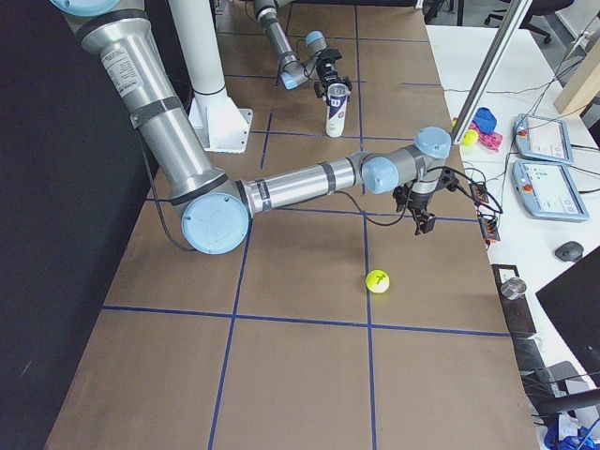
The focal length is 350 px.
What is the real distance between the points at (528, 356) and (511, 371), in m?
0.14
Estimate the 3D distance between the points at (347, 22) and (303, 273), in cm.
167.0
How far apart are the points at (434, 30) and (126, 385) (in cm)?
244.6
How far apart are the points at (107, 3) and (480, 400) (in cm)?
115.0
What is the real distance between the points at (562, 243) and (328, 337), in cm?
97.0
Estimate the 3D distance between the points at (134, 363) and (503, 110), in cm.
192.3
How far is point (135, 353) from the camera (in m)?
0.96
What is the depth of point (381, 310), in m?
1.03
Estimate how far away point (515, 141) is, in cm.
158.3
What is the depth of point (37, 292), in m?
0.89
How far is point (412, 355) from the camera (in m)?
0.96
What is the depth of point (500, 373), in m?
0.93
